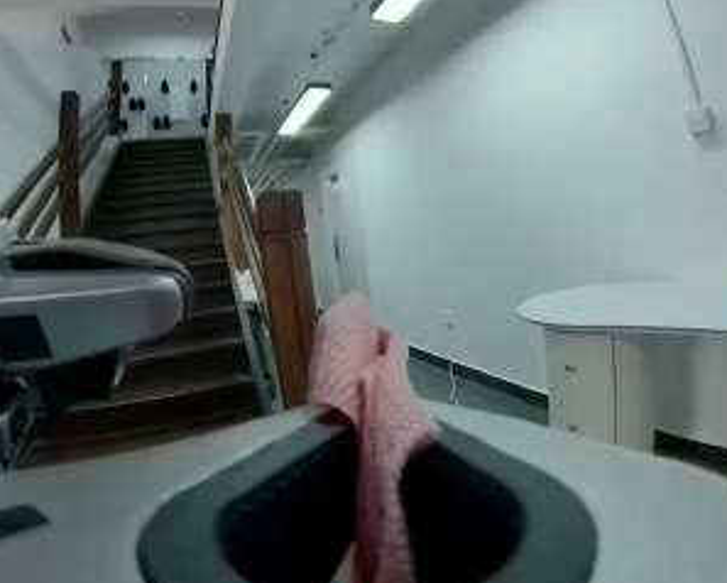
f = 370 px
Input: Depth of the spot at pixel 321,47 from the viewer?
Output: Roughly 2.45 m
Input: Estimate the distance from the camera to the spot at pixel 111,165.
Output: Roughly 3.76 m
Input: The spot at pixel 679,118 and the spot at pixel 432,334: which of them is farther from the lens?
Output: The spot at pixel 432,334
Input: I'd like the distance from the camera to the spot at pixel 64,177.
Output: Roughly 2.47 m
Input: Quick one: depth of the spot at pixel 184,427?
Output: Roughly 1.79 m
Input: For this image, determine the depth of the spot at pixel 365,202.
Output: Roughly 3.48 m
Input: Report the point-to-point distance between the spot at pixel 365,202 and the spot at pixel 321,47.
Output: Roughly 1.49 m
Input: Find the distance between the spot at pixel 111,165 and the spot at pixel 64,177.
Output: Roughly 1.53 m
